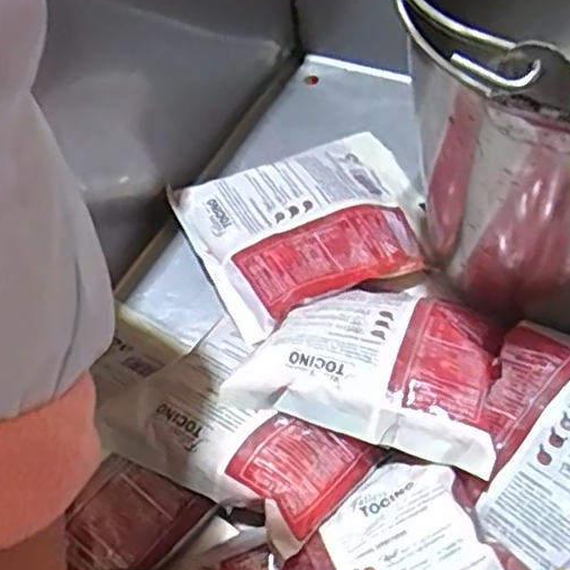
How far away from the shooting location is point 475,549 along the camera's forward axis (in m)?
0.338

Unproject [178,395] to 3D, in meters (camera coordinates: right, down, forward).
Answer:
(-0.057, 0.061, 0.397)

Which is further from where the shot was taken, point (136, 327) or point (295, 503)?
point (136, 327)

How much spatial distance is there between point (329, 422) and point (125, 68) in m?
0.379

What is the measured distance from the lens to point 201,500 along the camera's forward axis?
38.5 cm

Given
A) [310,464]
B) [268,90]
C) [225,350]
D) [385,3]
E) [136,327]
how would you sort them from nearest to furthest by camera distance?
[310,464] < [225,350] < [136,327] < [385,3] < [268,90]

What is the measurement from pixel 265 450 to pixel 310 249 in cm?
14.6

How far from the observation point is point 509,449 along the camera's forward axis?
37.0 cm

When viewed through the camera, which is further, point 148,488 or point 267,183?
point 267,183

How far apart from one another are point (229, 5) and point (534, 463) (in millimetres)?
449

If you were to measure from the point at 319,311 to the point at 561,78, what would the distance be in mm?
202

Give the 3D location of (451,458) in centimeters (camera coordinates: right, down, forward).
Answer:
(8.5, 8.8, 36.0)

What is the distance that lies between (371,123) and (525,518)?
33.2cm

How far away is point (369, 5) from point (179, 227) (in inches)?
8.34

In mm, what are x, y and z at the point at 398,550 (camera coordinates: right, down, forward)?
(55, 129, 341)

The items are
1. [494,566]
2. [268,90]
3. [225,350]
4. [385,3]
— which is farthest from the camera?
[268,90]

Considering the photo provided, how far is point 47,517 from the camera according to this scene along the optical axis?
0.283 metres

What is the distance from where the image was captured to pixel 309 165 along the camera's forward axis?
51.7cm

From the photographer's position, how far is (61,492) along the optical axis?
11.09 inches

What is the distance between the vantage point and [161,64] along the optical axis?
627mm

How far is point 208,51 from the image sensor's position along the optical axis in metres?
0.637

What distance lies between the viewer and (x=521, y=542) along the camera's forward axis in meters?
0.348

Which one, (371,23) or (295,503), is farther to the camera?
(371,23)
